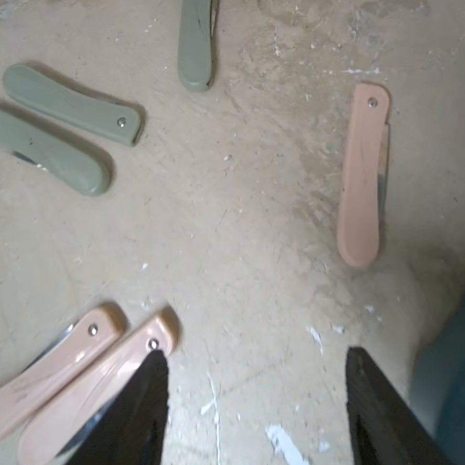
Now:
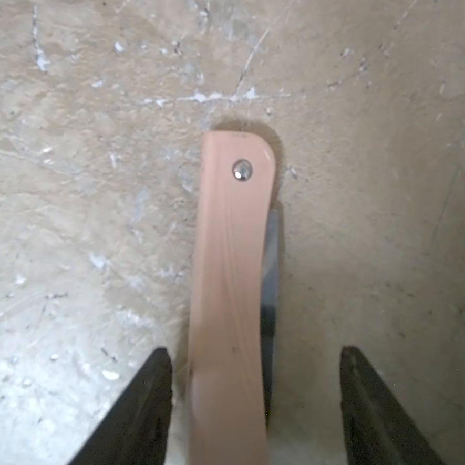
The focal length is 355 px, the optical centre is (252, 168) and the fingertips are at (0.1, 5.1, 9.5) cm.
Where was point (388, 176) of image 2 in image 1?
[451, 117]
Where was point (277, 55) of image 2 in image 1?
[391, 52]
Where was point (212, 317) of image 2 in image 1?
[354, 168]
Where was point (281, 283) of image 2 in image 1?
[388, 163]
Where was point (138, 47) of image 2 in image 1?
[322, 46]
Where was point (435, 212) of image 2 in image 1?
out of view
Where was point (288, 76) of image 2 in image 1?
[396, 63]
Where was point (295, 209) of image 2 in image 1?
[397, 128]
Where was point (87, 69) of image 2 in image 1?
[297, 55]
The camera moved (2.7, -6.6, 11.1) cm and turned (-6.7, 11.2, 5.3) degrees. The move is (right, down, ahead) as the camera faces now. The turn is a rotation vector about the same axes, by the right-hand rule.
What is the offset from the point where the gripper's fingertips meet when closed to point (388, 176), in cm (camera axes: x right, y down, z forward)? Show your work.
In image 1: (451, 117)
Lens distortion: small
With the camera's turn undone = (451, 117) rotated by (6.7, -11.2, -5.3) degrees = (365, 66)
Disparity in y = 66 − 176 = -110 px
Pixels from centre = 66 − 168 = -102 px
Depth = (focal length × move down − pixels from centre × move ahead) ÷ disparity = (355 × (-6.6) − (-102) × 11.1) ÷ (-110) = (-2343 − (-1132.2)) ÷ (-110) = -1210.8 ÷ (-110) = 11.0 cm
Right of the camera = (x − centre x) × depth ÷ focal length = (388 − 252) × 11.0 ÷ 355 = 4.2 cm
Down from the camera = (y − centre y) × depth ÷ focal length = (176 − 168) × 11.0 ÷ 355 = 0.2 cm
From the fingertips = (right, down, depth) − fingertips = (4.2, 0.2, 11.0) − (0.1, 5.1, 9.5) = (4.1, -4.9, 1.5) cm
Would closing now pinch that exact spot? no
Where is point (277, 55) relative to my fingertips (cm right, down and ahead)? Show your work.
In image 1: (391, 52)
Lens distortion: small, but non-square pixels can throw off triangulation
Depth by eye ≈ 11.4 cm
Right of the camera ≈ 0.8 cm
Down from the camera ≈ -3.4 cm
From the fingertips = (right, down, depth) − fingertips = (0.8, -3.4, 11.4) − (0.1, 5.1, 9.5) = (0.7, -8.5, 1.9) cm
Would closing now pinch that exact spot? no
